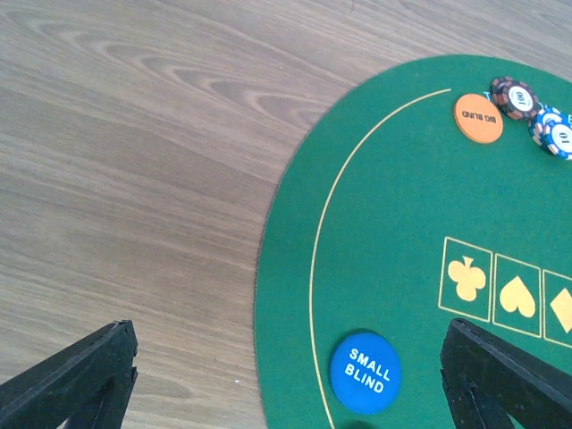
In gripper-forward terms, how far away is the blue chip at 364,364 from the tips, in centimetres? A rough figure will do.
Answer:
The remaining forward travel before the fingers are even with the blue chip at 364,364 is 9 centimetres.
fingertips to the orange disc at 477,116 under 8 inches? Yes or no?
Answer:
no
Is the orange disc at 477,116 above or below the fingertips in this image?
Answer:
In the image, the orange disc at 477,116 is above the fingertips.
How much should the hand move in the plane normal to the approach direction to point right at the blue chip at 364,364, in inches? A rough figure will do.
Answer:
The sideways and vertical offset from the gripper's axis to the blue chip at 364,364 is 2 inches to the right and 4 inches down.
